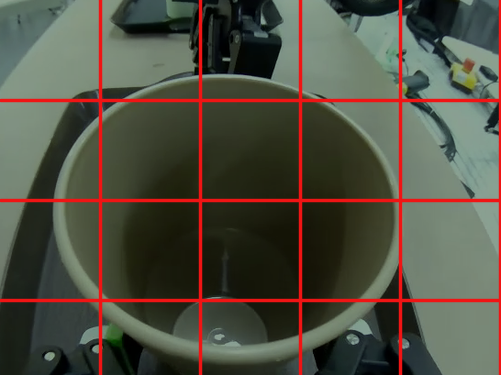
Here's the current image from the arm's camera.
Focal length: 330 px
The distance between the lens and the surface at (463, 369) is 202 mm.
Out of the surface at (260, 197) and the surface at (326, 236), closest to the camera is the surface at (326, 236).
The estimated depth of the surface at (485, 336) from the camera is 222 mm.
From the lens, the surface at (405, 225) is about 293 mm away.
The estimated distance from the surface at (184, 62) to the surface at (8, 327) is 381 mm.
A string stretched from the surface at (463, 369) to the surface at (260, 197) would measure 226 mm.
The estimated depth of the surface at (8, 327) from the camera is 167 mm.
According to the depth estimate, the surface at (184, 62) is 431 mm from the camera.
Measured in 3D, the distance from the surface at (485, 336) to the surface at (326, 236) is 230 mm.
